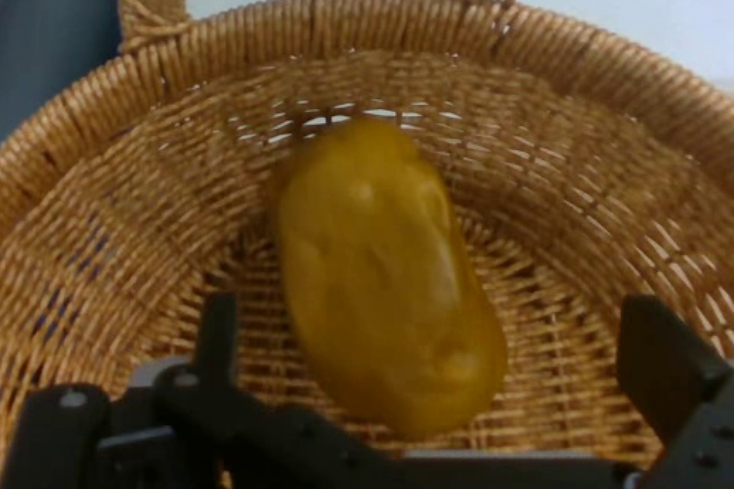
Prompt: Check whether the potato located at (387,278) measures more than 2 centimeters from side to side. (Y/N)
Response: Y

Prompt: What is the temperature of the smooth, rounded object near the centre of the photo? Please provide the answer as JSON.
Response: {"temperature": null, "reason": "The temperature cannot be determined from the photo."}

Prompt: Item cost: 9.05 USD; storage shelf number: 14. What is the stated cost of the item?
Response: The stated cost of the item is 9.05 USD.

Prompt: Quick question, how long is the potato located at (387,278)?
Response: 8.6 centimeters

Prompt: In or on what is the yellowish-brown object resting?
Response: The object is resting inside a woven wicker basket.

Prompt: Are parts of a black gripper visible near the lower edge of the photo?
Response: Yes, they are visible.

